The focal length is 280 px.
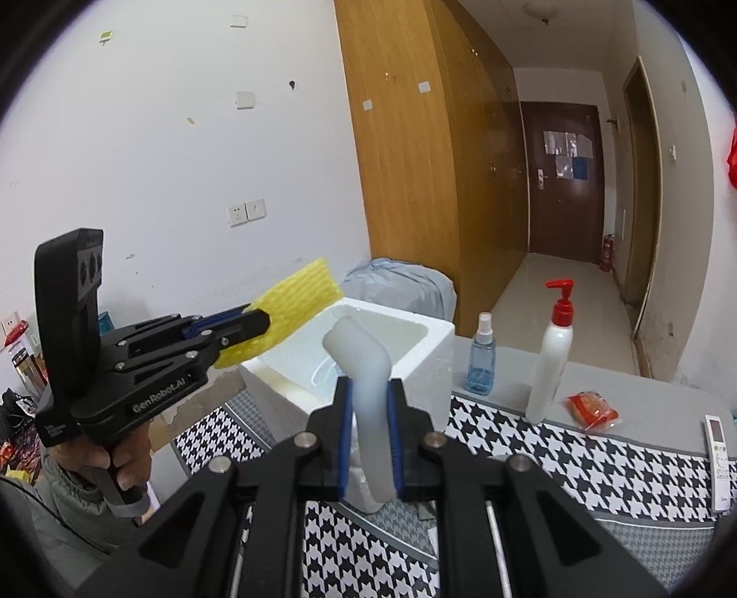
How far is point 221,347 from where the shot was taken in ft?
0.54

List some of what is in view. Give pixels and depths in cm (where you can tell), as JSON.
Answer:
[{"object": "yellow net", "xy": [299, 299]}, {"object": "white remote", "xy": [718, 460]}, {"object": "white foam box", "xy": [433, 363], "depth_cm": 26.3}, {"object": "houndstooth mat", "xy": [552, 441], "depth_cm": 28.7}, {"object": "white pump bottle", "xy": [552, 354], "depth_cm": 27.5}, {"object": "red packet", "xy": [592, 409], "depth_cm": 28.5}]

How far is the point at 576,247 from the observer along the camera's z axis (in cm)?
282.1

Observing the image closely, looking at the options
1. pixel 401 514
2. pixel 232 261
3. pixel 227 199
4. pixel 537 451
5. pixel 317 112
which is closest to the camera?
pixel 401 514

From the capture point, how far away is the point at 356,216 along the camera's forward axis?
1.58 meters

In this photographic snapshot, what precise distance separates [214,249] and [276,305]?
1.00m

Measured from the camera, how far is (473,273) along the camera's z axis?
1595mm

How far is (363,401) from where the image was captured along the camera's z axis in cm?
11.6

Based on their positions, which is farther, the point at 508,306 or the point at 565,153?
the point at 565,153

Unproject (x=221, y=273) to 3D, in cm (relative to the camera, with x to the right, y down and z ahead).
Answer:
(-60.5, -16.2, 104.3)

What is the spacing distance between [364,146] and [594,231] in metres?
3.06

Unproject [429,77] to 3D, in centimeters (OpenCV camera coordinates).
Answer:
(29.2, -114.3, 98.8)

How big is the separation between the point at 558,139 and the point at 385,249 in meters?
2.88

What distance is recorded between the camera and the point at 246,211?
1.06m

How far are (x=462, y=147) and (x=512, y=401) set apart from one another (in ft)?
4.38

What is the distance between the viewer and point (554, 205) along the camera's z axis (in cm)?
279.7

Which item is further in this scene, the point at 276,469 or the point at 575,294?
the point at 575,294

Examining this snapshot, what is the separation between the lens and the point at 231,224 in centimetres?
102.4
